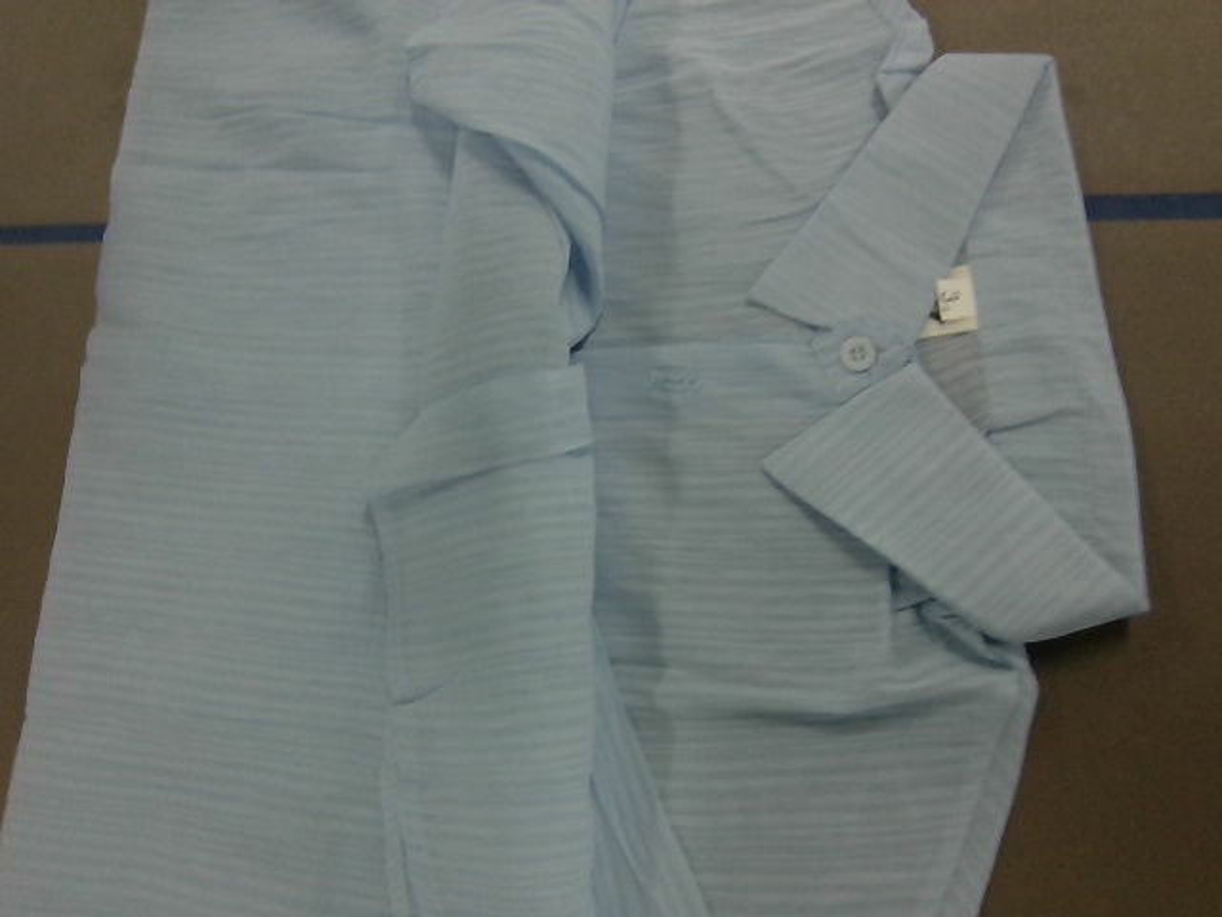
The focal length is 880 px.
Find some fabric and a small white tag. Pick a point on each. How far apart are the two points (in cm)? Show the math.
Fabric: at (545, 545), depth ≈ 30.4 cm
Small white tag: at (951, 316), depth ≈ 30.7 cm
Offset across the image ≈ 16.2 cm
Depth offset = 30.7 - 30.4 = 0.3 cm
Distance = √(offset across the image² + depth offset²) = √(16.2² + 0.3²) = 16.2 cm
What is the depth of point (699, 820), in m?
0.285
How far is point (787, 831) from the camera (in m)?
0.278
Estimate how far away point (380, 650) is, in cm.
32.0
